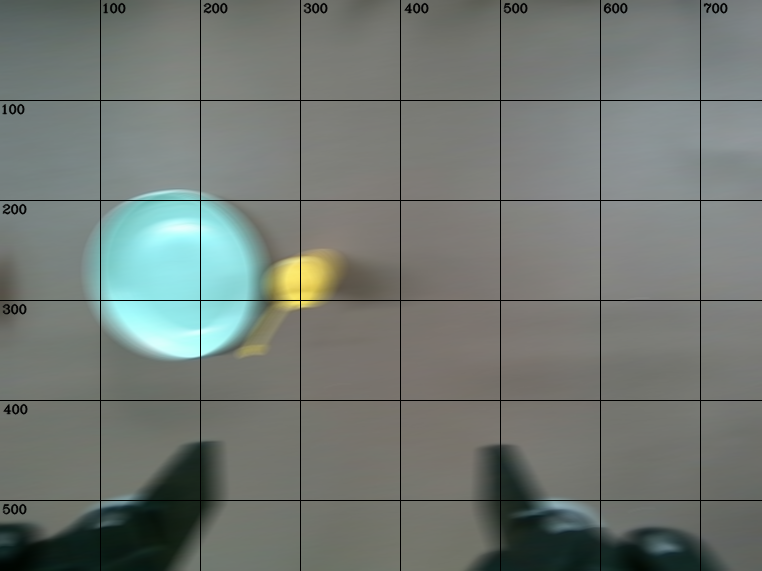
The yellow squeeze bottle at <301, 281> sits 26.2 centimetres from the gripper's fingertips.
